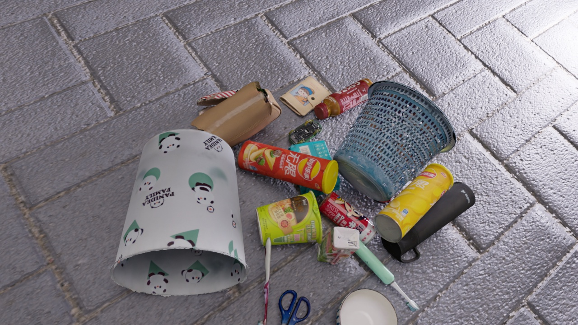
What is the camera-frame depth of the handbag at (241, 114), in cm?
90.8
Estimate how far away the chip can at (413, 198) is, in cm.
89.3
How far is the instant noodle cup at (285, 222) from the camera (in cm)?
85.7
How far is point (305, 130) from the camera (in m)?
0.99
